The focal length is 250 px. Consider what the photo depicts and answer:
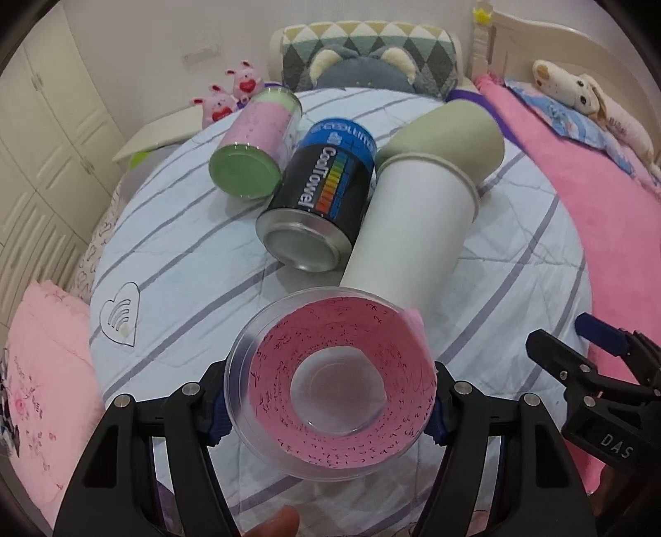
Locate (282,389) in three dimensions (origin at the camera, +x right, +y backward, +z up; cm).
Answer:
(-1.7, -9.3, -4.7)

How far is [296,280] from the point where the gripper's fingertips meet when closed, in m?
0.058

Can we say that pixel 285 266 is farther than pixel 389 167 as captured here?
Yes

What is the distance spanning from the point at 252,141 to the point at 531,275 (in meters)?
0.245

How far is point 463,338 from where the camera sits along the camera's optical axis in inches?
5.44

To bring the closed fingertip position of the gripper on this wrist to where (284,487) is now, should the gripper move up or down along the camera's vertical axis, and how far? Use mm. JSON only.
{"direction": "down", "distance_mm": 91}

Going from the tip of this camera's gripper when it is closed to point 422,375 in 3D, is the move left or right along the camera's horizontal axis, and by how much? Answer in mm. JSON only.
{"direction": "right", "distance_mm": 33}

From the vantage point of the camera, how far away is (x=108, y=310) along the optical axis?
18.1cm

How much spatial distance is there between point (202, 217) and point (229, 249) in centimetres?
5.9

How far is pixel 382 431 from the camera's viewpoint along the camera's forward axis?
0.075m

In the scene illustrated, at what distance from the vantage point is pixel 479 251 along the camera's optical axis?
0.167 metres

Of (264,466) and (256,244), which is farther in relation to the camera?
(256,244)

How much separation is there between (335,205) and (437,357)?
0.108 m

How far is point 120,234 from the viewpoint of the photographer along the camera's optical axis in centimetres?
23.3

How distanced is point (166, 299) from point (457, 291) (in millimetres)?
220

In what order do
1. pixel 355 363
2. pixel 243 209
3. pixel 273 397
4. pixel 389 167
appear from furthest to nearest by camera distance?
1. pixel 243 209
2. pixel 389 167
3. pixel 355 363
4. pixel 273 397

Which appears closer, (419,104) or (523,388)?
(523,388)

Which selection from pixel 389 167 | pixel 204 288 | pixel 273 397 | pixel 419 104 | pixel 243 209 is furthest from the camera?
pixel 419 104

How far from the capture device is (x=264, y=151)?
180mm

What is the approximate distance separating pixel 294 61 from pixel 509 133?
2.557 feet

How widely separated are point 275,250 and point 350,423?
11.2cm

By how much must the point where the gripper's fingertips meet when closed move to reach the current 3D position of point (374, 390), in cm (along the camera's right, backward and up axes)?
(2.3, 2.3, -2.0)

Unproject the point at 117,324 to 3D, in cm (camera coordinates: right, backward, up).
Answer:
(-19.0, -17.2, -4.8)

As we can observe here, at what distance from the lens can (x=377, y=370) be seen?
11.0 centimetres

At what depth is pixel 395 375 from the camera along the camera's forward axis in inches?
3.79

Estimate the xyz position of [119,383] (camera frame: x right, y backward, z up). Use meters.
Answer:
(-0.171, -0.144, -0.093)

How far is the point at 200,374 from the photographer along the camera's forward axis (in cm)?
14.7
